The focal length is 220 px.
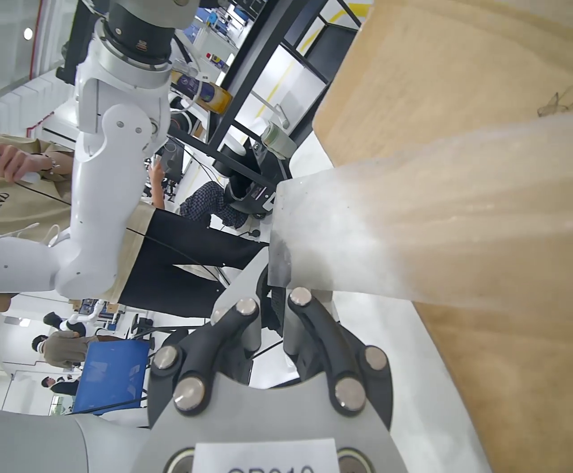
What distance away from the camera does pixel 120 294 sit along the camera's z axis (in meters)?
0.598

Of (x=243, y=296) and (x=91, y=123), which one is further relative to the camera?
(x=91, y=123)

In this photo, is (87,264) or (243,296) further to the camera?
(87,264)

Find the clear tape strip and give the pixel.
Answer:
(403, 215)

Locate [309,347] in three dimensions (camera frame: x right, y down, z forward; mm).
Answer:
(10, 40, 79)

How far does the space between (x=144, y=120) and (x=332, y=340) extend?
0.294m

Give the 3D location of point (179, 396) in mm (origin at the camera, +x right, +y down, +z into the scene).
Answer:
(-26, 40, 54)

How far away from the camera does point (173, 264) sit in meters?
0.706

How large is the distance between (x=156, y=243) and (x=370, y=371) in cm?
72.6

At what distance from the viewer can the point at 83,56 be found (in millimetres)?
373

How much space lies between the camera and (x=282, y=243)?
0.116 m

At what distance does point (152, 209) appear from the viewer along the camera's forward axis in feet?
2.207

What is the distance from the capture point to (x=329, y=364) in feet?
0.207

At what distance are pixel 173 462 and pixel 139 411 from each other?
1.435ft

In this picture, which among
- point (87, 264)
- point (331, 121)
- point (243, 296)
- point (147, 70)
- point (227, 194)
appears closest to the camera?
point (243, 296)

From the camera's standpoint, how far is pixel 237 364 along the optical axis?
0.263ft

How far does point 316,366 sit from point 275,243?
0.062 m

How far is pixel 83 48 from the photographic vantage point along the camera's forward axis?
14.12 inches
